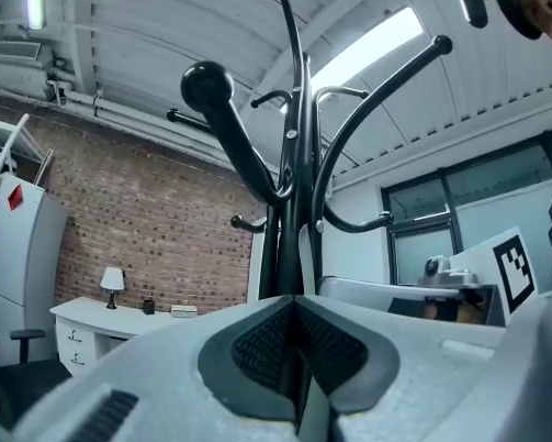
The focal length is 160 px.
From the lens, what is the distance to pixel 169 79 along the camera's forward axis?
1.22 meters

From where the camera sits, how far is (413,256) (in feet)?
5.84

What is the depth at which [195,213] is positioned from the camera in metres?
1.84

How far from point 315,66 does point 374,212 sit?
1900 millimetres

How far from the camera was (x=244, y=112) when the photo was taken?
1.45 metres

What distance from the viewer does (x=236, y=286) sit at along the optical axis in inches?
76.46

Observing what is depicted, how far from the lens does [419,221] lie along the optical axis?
1743 millimetres

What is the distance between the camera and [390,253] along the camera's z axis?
2.01 meters

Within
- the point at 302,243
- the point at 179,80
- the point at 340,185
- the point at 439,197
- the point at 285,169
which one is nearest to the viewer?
the point at 302,243

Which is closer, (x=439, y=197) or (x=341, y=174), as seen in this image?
(x=439, y=197)

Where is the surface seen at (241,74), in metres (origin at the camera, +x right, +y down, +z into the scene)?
(-0.344, -1.336, 1.205)

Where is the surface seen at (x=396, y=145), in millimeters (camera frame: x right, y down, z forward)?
(1597, -1008, 1747)

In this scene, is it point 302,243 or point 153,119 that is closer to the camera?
point 302,243

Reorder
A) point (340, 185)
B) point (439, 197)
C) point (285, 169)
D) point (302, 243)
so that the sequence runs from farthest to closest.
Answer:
point (340, 185)
point (439, 197)
point (285, 169)
point (302, 243)

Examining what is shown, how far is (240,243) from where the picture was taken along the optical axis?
2.07 m

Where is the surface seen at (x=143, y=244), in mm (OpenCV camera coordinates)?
(-1366, 249, 1478)

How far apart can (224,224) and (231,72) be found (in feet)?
5.34

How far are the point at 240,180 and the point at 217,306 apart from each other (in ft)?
5.29

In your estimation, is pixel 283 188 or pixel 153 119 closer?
pixel 283 188

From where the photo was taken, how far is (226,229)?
6.579 ft

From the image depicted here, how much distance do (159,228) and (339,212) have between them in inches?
97.30

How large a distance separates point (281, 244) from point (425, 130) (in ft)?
8.04

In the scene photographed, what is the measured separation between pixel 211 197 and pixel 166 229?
636 mm
